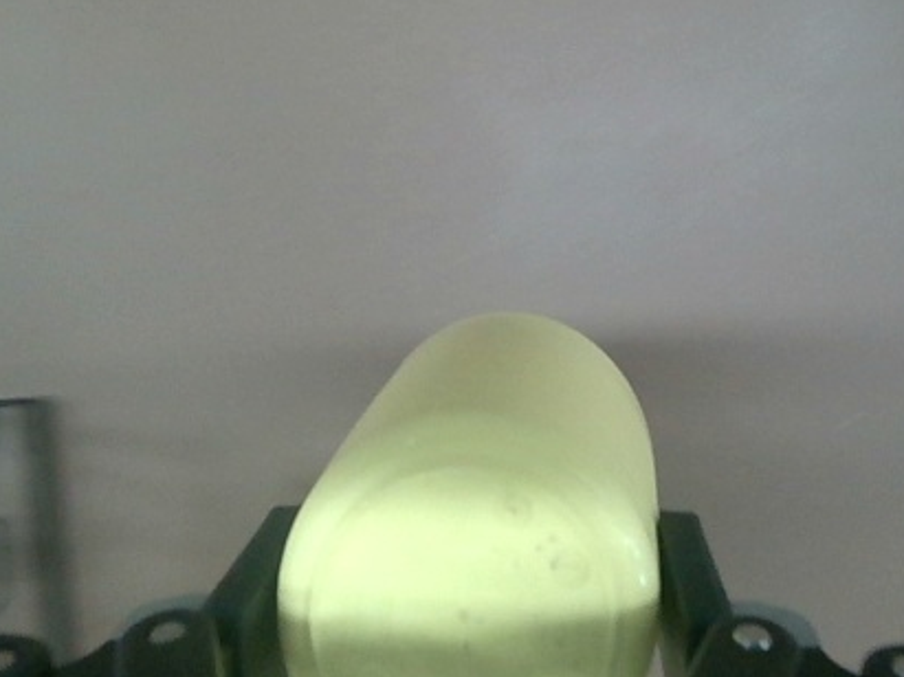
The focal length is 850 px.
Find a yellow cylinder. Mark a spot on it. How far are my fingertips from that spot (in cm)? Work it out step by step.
Where the fingertips would meet: at (490, 550), depth ≈ 16.4 cm
Yellow cylinder: at (469, 576), depth ≈ 12.0 cm
Forward = object depth - fingertip depth = 12.0 - 16.4 = -4.4 cm
Right of the fingertips ≈ 0.0 cm
Down from the fingertips ≈ -1.2 cm
Total distance = √(forward² + right² + down²) = √((-4.4)² + 0.0² + (-1.2)²) = 4.6 cm
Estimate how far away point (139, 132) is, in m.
0.389
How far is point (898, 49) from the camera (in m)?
0.360
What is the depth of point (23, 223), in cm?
39.4
